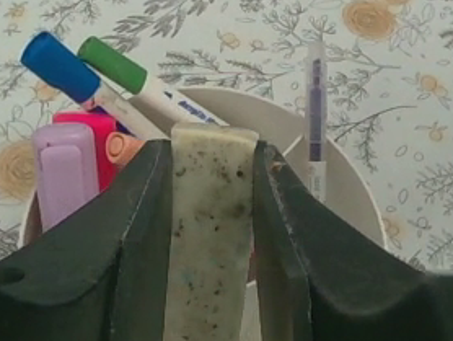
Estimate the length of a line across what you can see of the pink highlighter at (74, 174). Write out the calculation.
Actual span ≈ 2.2 cm
Opposite edges: (37, 178), (96, 172)
Span in the image = √((96 − 37)² + (178 − 172)²) = 59 px
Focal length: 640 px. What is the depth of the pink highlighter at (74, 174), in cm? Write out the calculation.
Depth = focal length × actual span ÷ span in the image = 640 × 2.2 ÷ 59 = 23.9 cm
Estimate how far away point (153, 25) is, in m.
0.445
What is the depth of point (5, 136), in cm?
38.2
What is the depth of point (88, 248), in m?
0.085
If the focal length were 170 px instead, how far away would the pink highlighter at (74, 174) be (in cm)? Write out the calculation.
Depth = focal length × actual span ÷ span in the image = 170 × 2.2 ÷ 59 = 6.3 cm
